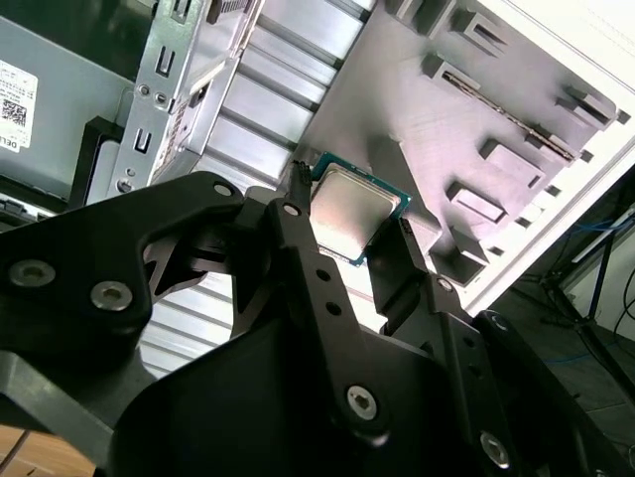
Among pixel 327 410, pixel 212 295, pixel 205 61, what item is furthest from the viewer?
pixel 212 295

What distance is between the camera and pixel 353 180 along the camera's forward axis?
0.461 ft

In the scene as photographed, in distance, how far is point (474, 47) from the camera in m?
0.301

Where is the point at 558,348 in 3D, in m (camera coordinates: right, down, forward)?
(1.044, 0.479, 1.677)

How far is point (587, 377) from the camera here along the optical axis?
1.793 meters

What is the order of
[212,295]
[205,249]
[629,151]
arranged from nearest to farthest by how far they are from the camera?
1. [205,249]
2. [629,151]
3. [212,295]

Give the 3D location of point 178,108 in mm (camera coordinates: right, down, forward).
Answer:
(-62, -58, 176)

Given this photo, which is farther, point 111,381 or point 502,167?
point 502,167

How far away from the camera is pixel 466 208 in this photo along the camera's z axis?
0.366 meters

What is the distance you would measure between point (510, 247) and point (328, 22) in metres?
0.284

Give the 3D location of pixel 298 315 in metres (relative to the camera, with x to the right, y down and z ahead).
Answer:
(-0.004, 0.016, 0.083)

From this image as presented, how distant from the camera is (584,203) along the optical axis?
15.03 inches

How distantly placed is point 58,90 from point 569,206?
1.386 feet

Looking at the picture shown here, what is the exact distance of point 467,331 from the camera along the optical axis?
0.332 feet

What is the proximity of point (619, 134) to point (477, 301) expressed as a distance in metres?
0.212

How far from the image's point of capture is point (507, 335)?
0.113 meters

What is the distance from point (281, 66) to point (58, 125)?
183mm

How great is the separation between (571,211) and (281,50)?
316 millimetres

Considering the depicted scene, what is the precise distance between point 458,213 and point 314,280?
326mm

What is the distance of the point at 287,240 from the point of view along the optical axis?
0.100 metres

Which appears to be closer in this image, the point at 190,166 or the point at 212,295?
the point at 190,166

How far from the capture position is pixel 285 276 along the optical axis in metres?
0.094

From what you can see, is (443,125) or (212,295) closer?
(443,125)
